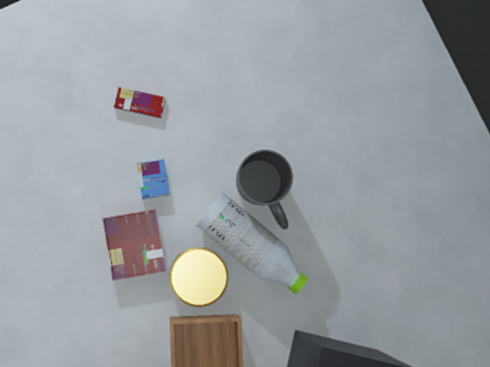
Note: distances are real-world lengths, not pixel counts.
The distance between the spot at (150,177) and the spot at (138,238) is 9.2 cm.
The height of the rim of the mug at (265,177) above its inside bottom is 8.0 cm.
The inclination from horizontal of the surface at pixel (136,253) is 0 degrees.
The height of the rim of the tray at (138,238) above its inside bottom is 1.9 cm.
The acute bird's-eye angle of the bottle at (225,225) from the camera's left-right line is 40 degrees.
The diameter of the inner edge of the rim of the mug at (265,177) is 7.2 cm.
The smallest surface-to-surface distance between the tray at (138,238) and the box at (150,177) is 1.8 cm.
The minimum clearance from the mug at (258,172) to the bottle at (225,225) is 1.2 cm.
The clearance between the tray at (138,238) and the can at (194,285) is 0.5 cm.
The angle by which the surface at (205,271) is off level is 0 degrees.
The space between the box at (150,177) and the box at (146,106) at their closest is 6.2 cm.
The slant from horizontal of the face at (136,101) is 0 degrees.
